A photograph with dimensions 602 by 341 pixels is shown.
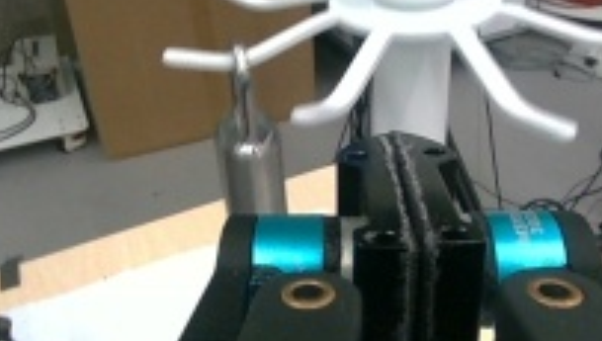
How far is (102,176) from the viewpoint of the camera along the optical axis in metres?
2.02

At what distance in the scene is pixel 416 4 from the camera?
142mm

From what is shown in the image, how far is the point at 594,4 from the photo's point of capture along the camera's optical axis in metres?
2.65

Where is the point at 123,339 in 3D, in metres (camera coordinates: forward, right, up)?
(0.620, -0.168, -0.161)

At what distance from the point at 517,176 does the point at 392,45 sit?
1911 mm

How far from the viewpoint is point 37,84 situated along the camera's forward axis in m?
2.27

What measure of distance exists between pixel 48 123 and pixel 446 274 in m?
2.25

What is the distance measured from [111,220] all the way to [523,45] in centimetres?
184.7

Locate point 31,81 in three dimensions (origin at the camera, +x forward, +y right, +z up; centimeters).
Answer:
(226.0, -93.3, 30.9)

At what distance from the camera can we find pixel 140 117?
2.06 metres

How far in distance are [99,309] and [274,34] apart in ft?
5.08

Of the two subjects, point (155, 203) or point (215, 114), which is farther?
point (215, 114)

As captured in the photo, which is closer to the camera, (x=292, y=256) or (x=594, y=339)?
(x=594, y=339)

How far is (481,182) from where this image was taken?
1929 millimetres

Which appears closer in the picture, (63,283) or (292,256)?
(292,256)

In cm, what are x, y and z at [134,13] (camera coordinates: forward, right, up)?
(189.7, -48.3, 46.0)

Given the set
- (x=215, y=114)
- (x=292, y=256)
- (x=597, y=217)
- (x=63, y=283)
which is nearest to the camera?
(x=292, y=256)

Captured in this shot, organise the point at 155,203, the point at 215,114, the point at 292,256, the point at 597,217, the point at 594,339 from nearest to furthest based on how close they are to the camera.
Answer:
the point at 594,339
the point at 292,256
the point at 597,217
the point at 155,203
the point at 215,114

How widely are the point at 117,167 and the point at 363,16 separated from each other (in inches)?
78.64

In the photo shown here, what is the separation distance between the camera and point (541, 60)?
101.20 inches

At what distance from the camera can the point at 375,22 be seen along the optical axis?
0.14m

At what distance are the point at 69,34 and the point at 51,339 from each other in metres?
2.13

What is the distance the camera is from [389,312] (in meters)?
0.08
